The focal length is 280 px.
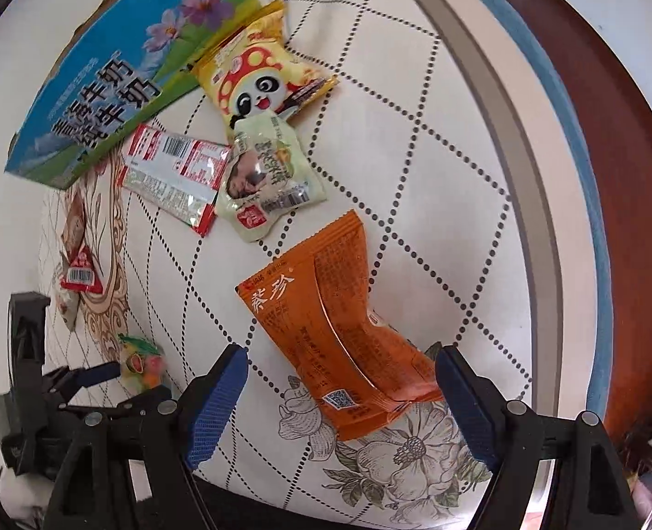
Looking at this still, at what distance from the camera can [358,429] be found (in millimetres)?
138

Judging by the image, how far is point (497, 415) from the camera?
0.063 m

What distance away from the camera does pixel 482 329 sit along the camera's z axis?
12.6cm

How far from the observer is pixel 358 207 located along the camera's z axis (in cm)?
14.5

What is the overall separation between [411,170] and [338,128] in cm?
4.8

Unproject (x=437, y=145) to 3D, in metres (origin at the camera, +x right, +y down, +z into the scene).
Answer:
(0.056, -0.062, 0.128)

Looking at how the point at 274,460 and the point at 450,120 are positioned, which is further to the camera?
the point at 274,460

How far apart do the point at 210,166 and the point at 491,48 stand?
19.4 centimetres

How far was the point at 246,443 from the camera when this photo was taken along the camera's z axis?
6.82 inches

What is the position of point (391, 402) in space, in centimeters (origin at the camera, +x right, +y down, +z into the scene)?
(3.2, 6.9, 12.8)

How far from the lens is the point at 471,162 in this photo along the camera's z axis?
123 millimetres

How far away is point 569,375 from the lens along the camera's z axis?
10.6 cm

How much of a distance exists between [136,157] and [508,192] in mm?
288

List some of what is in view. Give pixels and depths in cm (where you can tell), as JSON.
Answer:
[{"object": "orange snack packet", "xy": [338, 333]}, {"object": "blue milk box", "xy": [112, 74]}, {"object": "pale green pouch", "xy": [262, 181], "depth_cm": 15.1}, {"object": "gum bag", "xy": [142, 365]}, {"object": "red-white strip", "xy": [172, 176], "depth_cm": 18.4}, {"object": "panda packet", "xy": [255, 79], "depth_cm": 14.1}]

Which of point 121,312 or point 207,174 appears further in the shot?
point 121,312

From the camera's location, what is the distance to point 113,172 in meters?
0.230

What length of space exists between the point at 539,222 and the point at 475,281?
4.6 centimetres

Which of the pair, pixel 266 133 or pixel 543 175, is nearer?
pixel 543 175
